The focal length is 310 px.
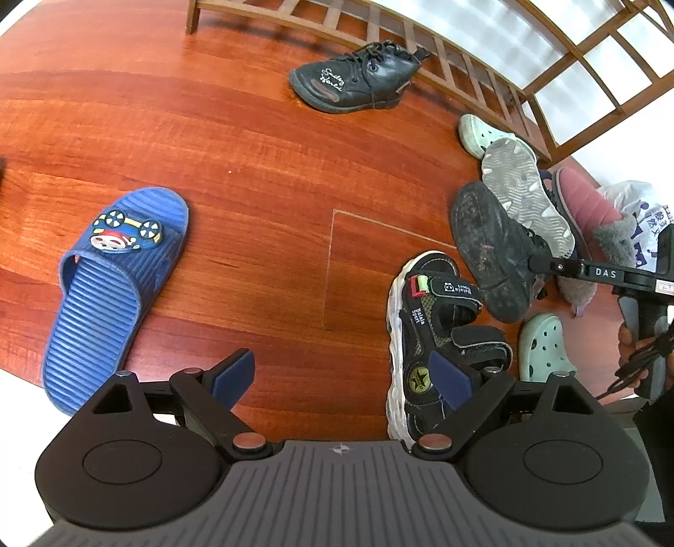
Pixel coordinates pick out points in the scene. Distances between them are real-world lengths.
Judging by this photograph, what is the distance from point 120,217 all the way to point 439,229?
33.2 cm

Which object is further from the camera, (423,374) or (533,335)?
(533,335)

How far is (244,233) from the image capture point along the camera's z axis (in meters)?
0.268

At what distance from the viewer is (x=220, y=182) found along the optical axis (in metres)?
0.272

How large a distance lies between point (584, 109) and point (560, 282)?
0.530 metres

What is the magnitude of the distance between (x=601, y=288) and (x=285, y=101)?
0.755 m

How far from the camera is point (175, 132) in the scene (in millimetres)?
265

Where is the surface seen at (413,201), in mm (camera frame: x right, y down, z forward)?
(83, -90, 363)

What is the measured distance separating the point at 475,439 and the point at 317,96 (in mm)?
369

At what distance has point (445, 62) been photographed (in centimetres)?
44.3

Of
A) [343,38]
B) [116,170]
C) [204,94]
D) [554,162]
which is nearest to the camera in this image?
[116,170]

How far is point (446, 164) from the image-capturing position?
0.413 meters

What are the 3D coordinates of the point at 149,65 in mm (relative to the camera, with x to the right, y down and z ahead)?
(-243, -264, 271)

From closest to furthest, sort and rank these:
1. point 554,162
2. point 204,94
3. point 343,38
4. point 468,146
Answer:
point 204,94, point 343,38, point 468,146, point 554,162

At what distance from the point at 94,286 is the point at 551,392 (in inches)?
10.86

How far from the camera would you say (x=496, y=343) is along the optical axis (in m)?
0.234

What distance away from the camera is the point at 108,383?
0.073m

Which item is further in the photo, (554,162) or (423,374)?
(554,162)

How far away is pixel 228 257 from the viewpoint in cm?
25.7

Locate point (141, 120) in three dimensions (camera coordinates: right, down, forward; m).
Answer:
(-0.213, -0.165, 0.252)

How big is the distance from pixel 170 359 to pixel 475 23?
73.6 cm

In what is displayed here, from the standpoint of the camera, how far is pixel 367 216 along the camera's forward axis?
1.075ft
